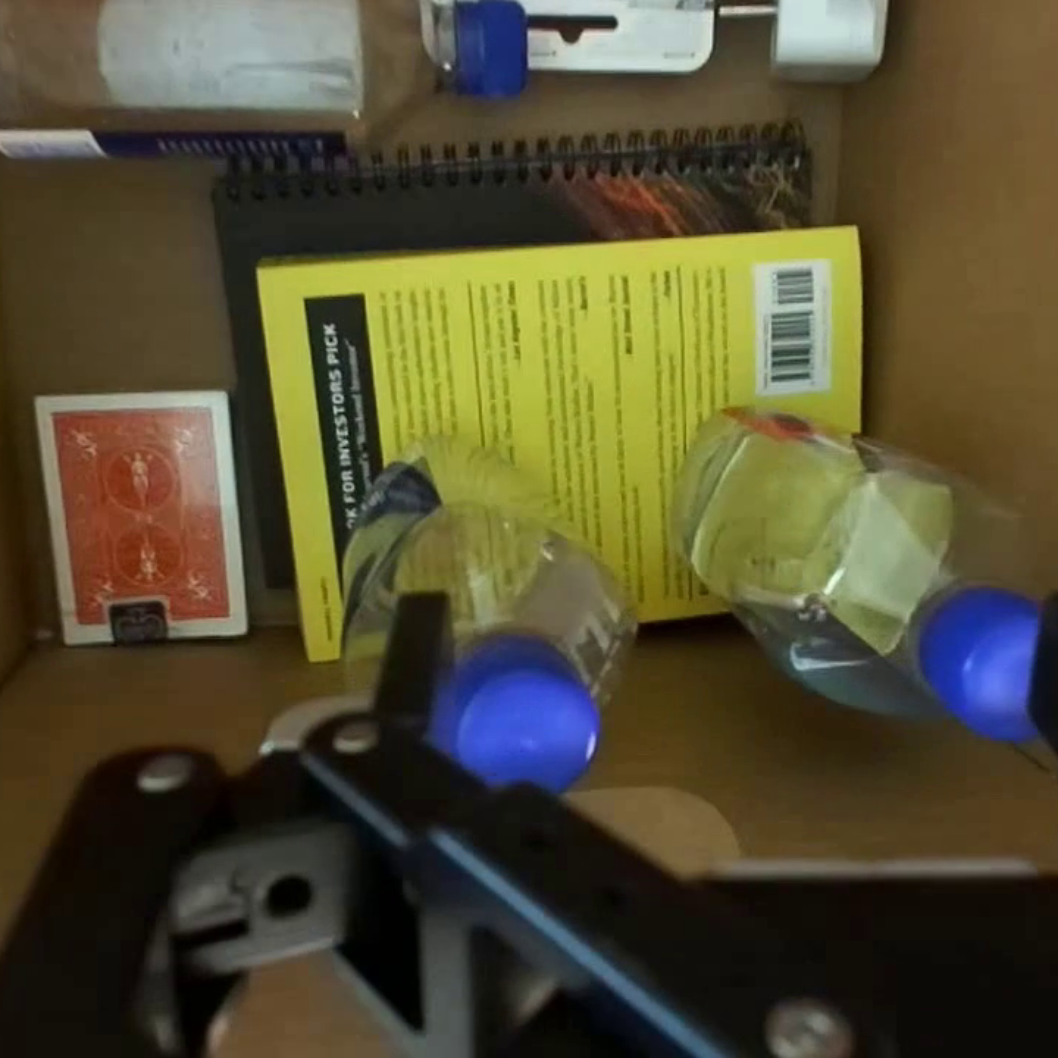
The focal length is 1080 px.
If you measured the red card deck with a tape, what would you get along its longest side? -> 90 mm
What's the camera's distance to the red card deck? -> 380 mm
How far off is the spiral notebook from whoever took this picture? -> 396 mm
